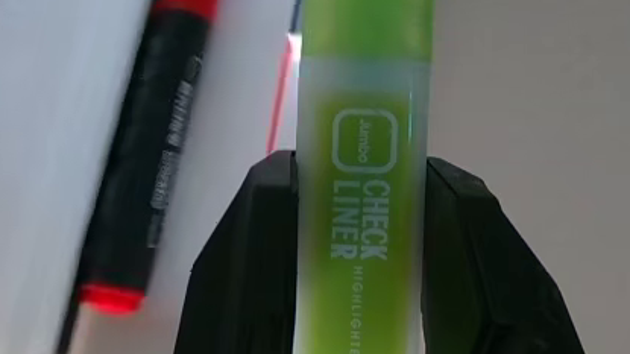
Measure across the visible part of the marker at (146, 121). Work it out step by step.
True size ≈ 2.0 cm
Endpoints: (121, 115), (186, 131)
Apparent size = √((186 − 121)² + (131 − 115)²) = 67 px
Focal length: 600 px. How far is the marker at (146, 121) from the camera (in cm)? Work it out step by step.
Distance from the camera = focal length × true size ÷ apparent size = 600 × 2.0 ÷ 67 = 17.9 cm
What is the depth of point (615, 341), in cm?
16.7
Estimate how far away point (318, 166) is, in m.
0.11
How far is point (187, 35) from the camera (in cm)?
19.0
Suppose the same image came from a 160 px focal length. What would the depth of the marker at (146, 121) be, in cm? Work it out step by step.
Distance from the camera = focal length × true size ÷ apparent size = 160 × 2.0 ÷ 67 = 4.8 cm
